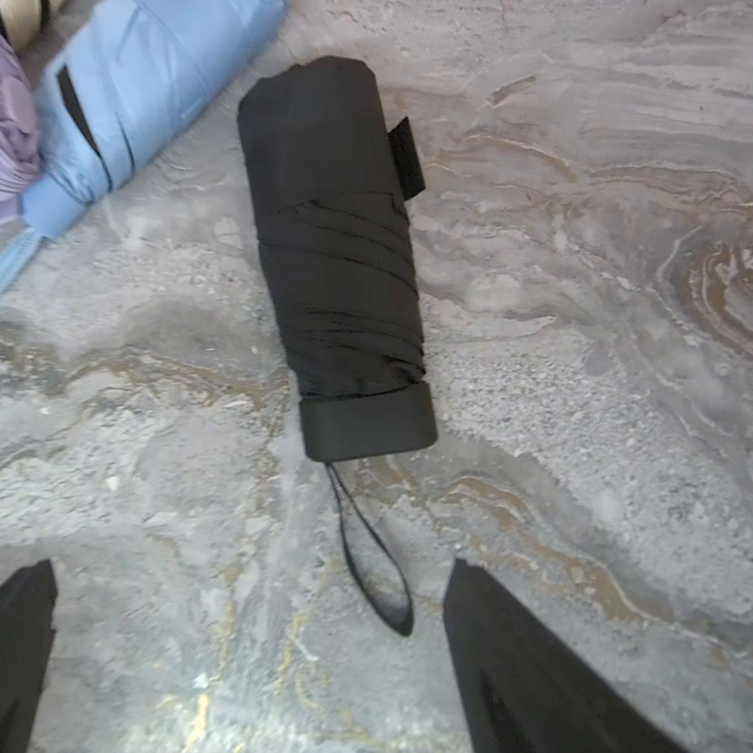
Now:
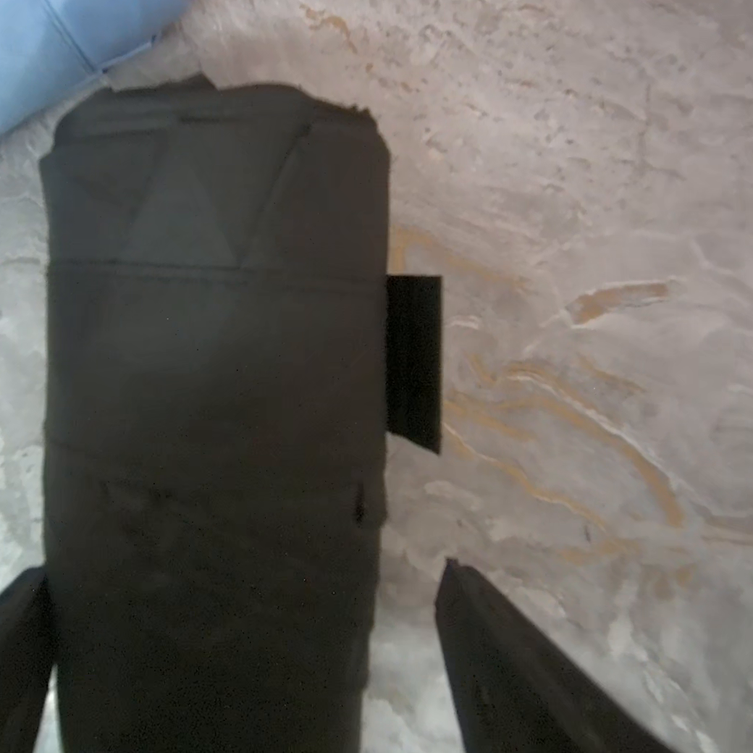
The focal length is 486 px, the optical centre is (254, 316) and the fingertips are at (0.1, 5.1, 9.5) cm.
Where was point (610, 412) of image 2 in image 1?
[523, 139]
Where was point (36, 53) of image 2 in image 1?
[238, 47]
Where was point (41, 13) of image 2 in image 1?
[240, 30]
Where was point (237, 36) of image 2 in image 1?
[302, 31]
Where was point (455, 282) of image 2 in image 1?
[430, 105]
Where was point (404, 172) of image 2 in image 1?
[392, 65]
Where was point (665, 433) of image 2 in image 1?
[555, 141]
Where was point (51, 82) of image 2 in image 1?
[241, 59]
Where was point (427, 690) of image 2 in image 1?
[469, 290]
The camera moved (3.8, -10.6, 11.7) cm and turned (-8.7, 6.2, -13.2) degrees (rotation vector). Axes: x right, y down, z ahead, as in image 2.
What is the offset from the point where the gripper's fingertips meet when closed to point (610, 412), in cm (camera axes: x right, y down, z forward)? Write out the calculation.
In image 1: (523, 139)
Lens distortion: small, but non-square pixels can throw off triangulation
Estimated depth ≈ 11.5 cm
Right of the camera ≈ 8.5 cm
Down from the camera ≈ 2.1 cm
From the fingertips = (right, down, depth) − fingertips = (8.5, 2.1, 11.5) − (0.1, 5.1, 9.5) = (8.4, -3.0, 2.0) cm
Between the fingers? no
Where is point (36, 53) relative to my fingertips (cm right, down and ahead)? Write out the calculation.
In image 1: (238, 47)
Lens distortion: small
Without the rotation = (238, 47) rotated by (8.7, -6.2, 13.2) degrees = (259, -62)
Parallax in x = 259 − 36 = 223 px
Pixels from centre = 259 − 254 = 5 px
Depth = (focal length × move right − pixels from centre × move ahead) / parallax = (486 × 3.8 − 5 × 11.7) / 223 = (1846.8 − 58.5) / 223 = 1788.3 / 223 = 8.0 cm
Right of the camera ≈ -3.6 cm
Down from the camera ≈ -4.0 cm
From the fingertips = (right, down, depth) − fingertips = (-3.6, -4.0, 8.0) − (0.1, 5.1, 9.5) = (-3.7, -9.1, -1.5) cm
Between the fingers? no
